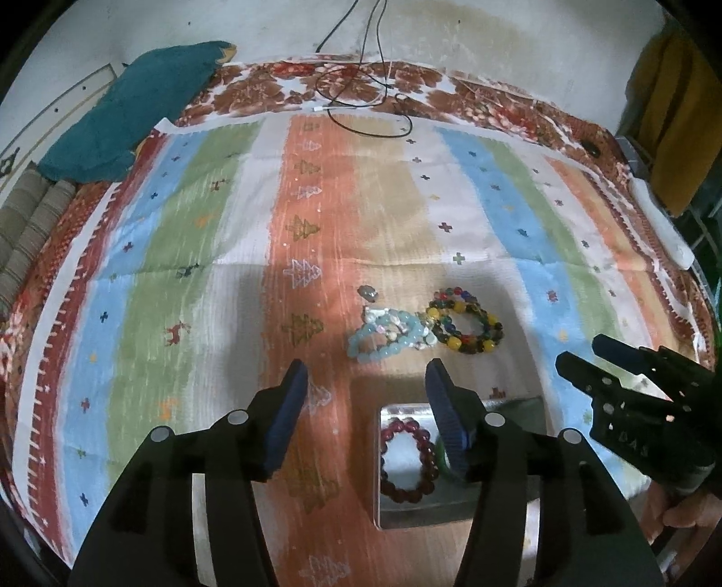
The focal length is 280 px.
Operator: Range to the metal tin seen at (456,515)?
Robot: 5.9 in
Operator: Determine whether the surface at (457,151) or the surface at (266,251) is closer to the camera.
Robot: the surface at (266,251)
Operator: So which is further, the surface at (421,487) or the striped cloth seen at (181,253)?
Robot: the striped cloth seen at (181,253)
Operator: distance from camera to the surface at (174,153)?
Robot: 15.9 in
